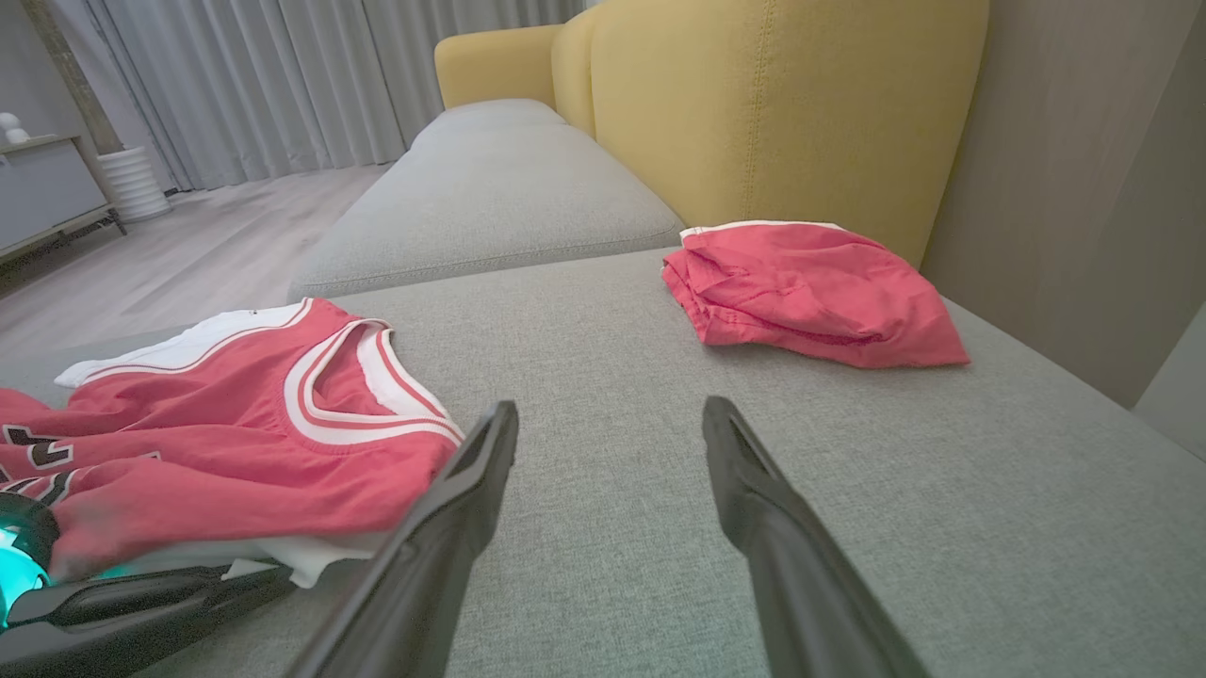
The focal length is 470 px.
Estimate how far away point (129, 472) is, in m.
0.179
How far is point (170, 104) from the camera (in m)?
2.817
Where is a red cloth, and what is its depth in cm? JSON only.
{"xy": [802, 288], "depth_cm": 27.1}
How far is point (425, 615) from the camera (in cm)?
6.4
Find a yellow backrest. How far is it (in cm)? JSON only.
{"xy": [776, 106], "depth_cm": 51.0}
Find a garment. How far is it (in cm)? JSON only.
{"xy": [257, 429], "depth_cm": 22.4}
